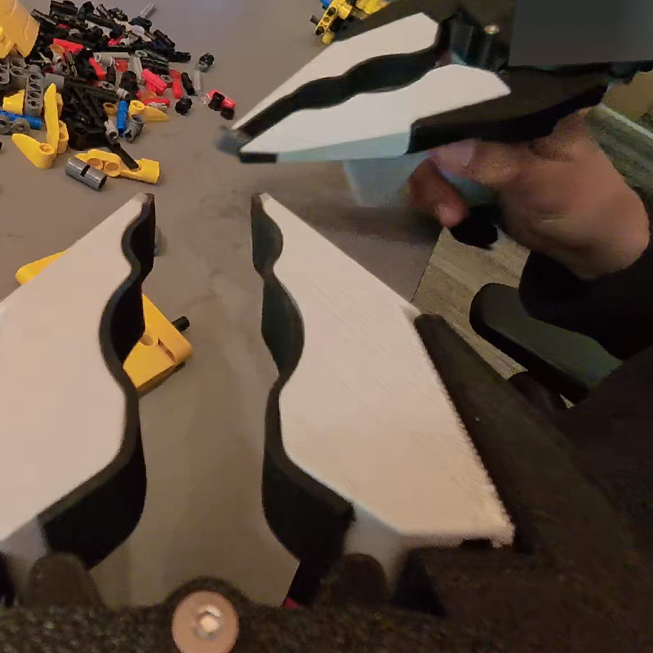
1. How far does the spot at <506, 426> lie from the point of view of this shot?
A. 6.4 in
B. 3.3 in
B
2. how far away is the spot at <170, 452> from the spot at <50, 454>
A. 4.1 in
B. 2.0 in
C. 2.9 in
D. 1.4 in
A
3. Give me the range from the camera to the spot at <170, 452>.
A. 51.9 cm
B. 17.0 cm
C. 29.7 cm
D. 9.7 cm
B
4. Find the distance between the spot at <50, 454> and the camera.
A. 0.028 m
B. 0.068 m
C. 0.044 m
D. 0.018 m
B
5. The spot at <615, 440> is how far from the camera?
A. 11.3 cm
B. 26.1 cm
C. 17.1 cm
B
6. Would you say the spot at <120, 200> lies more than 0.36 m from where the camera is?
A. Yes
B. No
B
